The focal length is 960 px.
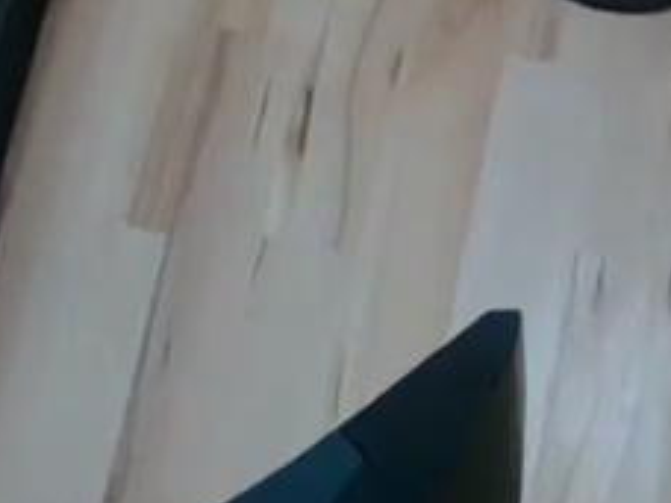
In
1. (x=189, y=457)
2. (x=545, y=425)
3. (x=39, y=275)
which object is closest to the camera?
(x=545, y=425)

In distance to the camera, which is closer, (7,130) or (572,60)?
(572,60)

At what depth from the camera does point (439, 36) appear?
380 mm

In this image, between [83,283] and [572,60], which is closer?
[572,60]

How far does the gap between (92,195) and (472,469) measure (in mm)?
391

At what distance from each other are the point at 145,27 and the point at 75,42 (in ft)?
0.123

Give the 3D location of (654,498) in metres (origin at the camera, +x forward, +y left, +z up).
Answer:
(0.318, -0.109, -0.086)

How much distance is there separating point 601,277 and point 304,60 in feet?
0.517

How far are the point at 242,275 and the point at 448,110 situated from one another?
0.108m

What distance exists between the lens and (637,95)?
1.110ft

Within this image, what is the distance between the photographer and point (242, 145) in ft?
1.364

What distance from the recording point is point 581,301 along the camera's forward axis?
33.9cm

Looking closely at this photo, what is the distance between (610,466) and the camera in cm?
32.7

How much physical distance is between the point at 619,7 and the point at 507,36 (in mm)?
46

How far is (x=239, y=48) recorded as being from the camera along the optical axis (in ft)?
1.388

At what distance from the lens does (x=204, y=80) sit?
42.9 cm

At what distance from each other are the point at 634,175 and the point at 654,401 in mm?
82

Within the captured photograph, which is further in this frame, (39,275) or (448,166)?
(39,275)

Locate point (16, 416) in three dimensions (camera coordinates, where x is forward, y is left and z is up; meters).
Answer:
(0.449, 0.130, -0.068)

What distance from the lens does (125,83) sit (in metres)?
0.449

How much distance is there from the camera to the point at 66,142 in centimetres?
45.8

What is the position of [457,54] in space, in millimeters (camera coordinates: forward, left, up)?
(375, -49, 78)

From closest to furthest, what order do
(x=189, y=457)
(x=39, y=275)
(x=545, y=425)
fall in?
1. (x=545, y=425)
2. (x=189, y=457)
3. (x=39, y=275)
